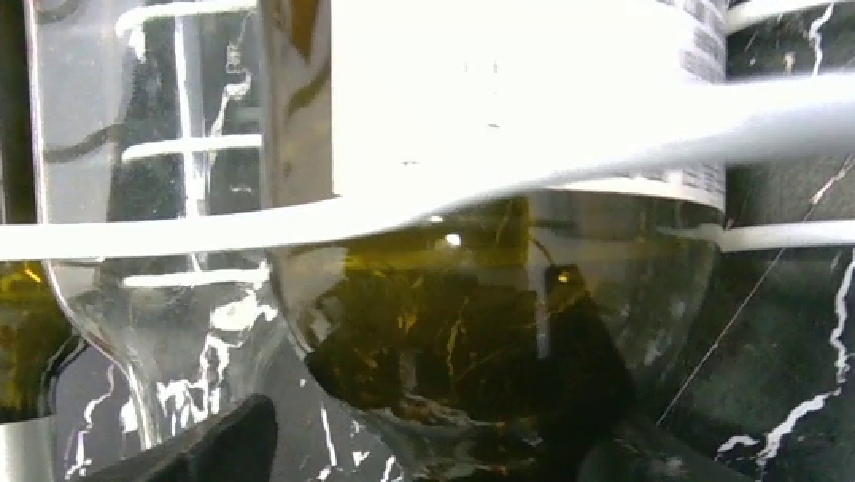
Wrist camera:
If the jaws kept going straight ahead, would they pass within 1.4 inches of the white label @ <496, 31>? Reply YES or NO.
Answer: NO
For alignment with the bottle @ <491, 322>, would you move the gripper left or right?
Answer: right
